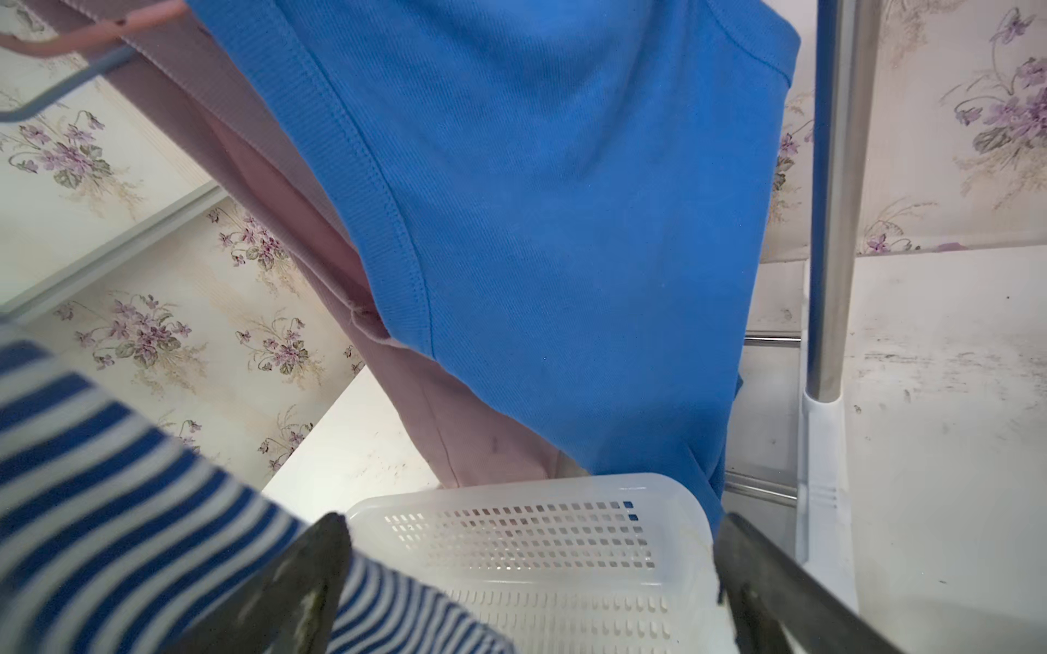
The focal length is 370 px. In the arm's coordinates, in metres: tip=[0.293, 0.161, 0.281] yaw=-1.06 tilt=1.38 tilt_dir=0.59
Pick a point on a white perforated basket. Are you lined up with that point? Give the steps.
White perforated basket: at (527, 538)
Where the gripper would land if lowered vertically: below the image
Gap right in the image ~ -0.101 m
Gap up in the image ~ 0.104 m
Image right, in the arm's axes = (cos(yaw), sin(yaw)) = (cos(-1.06), sin(-1.06)) = (0.489, -0.872)
Image up, in the arm's axes = (-sin(yaw), cos(yaw)) = (0.872, 0.489)
Move = gap right * image right + gap up * image up = -0.101 * (0.489, -0.872) + 0.104 * (0.872, 0.489) = (0.041, 0.139) m
New position = tip + move = (0.293, 0.161) + (0.041, 0.139) = (0.334, 0.300) m
Length of the move = sqrt(0.041**2 + 0.139**2) = 0.145 m
Lined up (within 0.02 m)? 0.145 >= 0.02, so no
